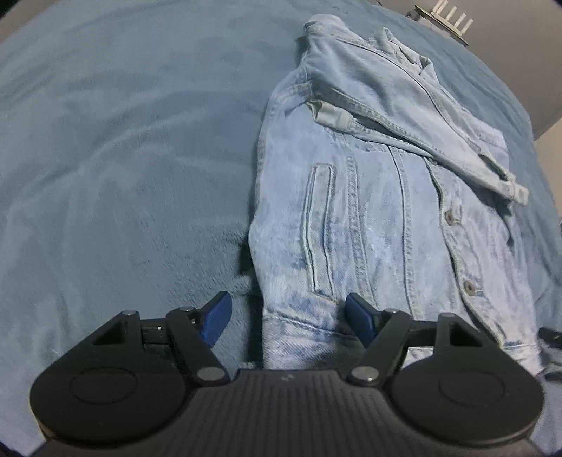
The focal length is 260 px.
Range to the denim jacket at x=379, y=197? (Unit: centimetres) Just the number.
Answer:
24.9
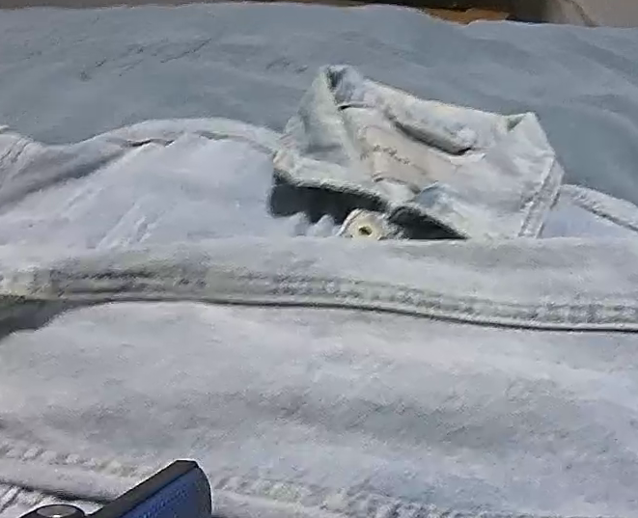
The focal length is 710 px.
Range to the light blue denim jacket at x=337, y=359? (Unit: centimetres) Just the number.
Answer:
28.0
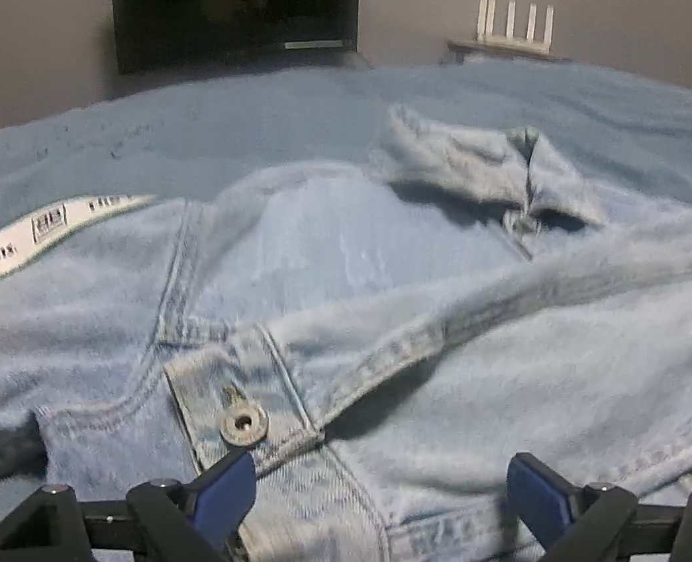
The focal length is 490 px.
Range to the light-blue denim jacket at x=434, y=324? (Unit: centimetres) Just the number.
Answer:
17.9
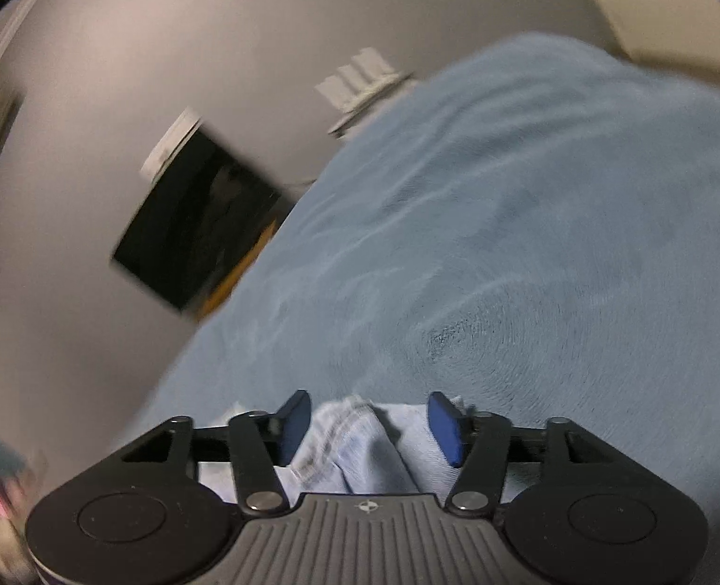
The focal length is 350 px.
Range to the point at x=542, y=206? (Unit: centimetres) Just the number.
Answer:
24.5
